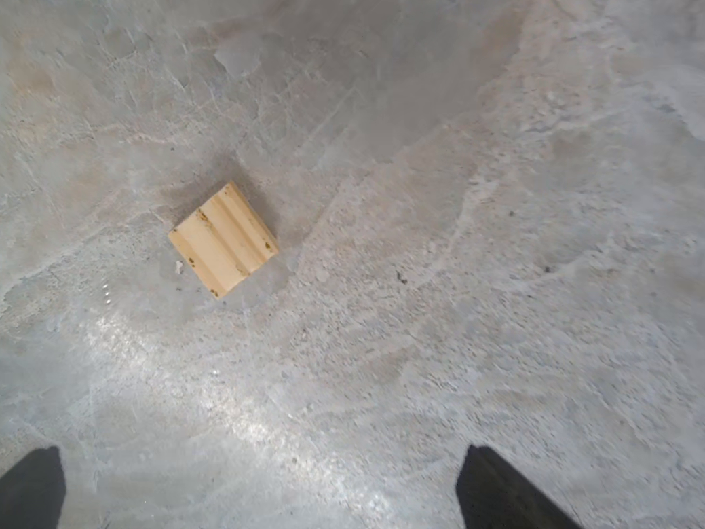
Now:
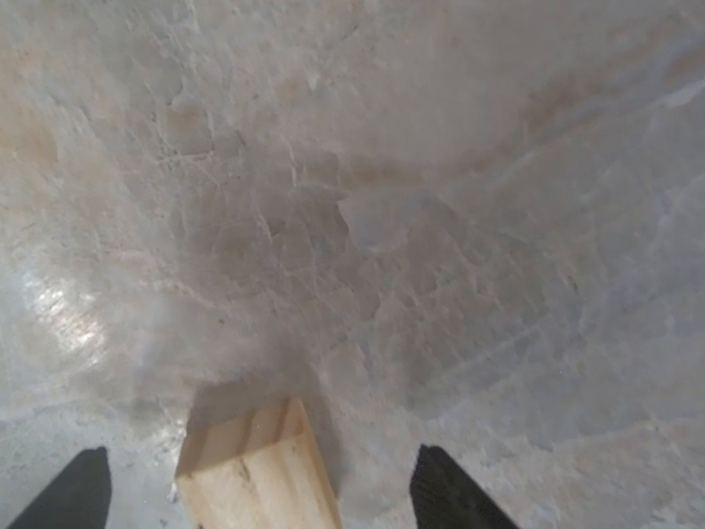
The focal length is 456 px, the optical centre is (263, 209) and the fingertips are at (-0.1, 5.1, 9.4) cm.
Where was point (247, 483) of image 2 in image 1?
[207, 223]
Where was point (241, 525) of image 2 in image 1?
[212, 251]
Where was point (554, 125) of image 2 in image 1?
out of view
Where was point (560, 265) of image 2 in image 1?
[353, 46]
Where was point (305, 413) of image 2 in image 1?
[238, 188]
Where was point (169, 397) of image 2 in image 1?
[157, 207]
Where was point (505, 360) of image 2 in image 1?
[343, 115]
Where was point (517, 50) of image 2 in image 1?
out of view
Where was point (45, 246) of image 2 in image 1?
[61, 139]
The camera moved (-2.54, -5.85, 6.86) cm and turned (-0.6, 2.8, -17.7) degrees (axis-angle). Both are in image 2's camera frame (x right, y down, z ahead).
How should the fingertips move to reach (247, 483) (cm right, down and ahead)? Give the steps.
Match in image 1: (207, 223)
Lens distortion: small
With the camera's turn undone = (207, 223) rotated by (0.6, -2.8, 17.7) degrees = (184, 197)
Parallax in y = 197 − 483 = -286 px
Pixels from centre = 197 − 209 = -12 px
Depth = (focal length × move down − pixels from centre × move ahead) ÷ parallax = (456 × (-5.85) − (-12) × 6.86) ÷ (-286) = (-2667.6 − (-82.32)) ÷ (-286) = -2585.28 ÷ (-286) = 9.0 cm
Right of the camera ≈ -0.3 cm
Down from the camera ≈ 5.1 cm
From the fingertips = (right, down, depth) − fingertips = (-0.3, 5.1, 9.0) − (-0.1, 5.1, 9.4) = (-0.2, 0.0, -0.4) cm
If I closed now, would that point be between the fingertips? yes
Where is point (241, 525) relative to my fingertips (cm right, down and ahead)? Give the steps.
Match in image 1: (212, 251)
Lens distortion: small
With the camera's turn undone = (212, 251) rotated by (0.6, -2.8, 17.7) degrees = (180, 226)
Parallax in y = 226 − 525 = -299 px
Pixels from centre = 226 − 209 = 17 px
Depth = (focal length × move down − pixels from centre × move ahead) ÷ parallax = (456 × (-5.85) − 17 × 6.86) ÷ (-299) = (-2667.6 − 116.62) ÷ (-299) = -2784.22 ÷ (-299) = 9.3 cm
Right of the camera ≈ -0.4 cm
Down from the camera ≈ 6.0 cm
From the fingertips = (right, down, depth) − fingertips = (-0.4, 6.0, 9.3) − (-0.1, 5.1, 9.4) = (-0.3, 0.9, -0.1) cm
If I closed now, would that point be between the fingertips? yes
